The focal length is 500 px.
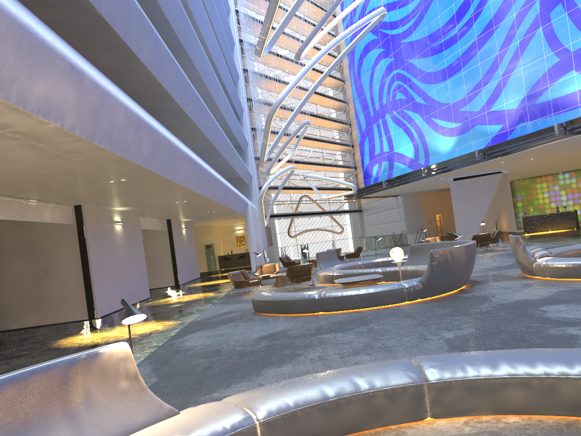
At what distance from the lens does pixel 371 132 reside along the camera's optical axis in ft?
126

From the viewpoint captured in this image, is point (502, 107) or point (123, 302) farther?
point (502, 107)

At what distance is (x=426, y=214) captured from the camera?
45.8 meters

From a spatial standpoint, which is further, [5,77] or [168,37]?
[168,37]

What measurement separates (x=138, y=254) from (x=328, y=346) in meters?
14.1

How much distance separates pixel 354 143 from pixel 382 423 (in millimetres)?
56873

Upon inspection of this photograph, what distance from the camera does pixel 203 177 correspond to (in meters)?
16.3

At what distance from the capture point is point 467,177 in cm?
3229

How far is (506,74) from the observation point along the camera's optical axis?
961 inches

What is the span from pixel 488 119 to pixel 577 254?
579 inches

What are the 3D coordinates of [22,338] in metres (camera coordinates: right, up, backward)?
(-6.82, -2.62, -12.80)

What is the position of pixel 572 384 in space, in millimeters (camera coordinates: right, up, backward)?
(2006, -1059, -3580)

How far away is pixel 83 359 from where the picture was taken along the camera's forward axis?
11.3ft

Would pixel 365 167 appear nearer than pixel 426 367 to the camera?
No

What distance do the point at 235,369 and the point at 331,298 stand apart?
12.5 ft

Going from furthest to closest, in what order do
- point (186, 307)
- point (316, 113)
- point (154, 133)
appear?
point (316, 113) → point (186, 307) → point (154, 133)

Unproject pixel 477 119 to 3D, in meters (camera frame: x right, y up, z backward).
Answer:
(9.96, 6.16, -26.80)

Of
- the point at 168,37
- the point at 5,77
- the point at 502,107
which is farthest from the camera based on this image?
the point at 502,107

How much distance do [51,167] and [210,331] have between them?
13.9ft

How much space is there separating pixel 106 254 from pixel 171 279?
378 inches

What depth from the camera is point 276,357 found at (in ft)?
22.6

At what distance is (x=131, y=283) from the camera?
18337mm

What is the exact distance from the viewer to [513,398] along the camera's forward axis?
3.76m
